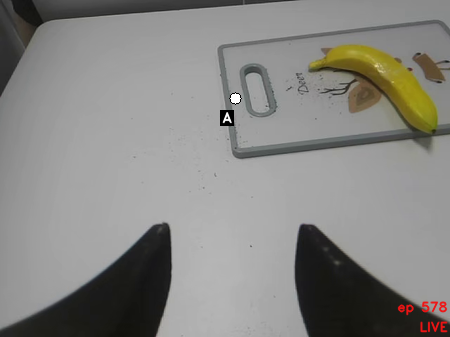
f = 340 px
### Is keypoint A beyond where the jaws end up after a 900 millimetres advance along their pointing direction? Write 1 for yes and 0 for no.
0

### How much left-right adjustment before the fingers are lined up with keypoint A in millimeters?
right 9

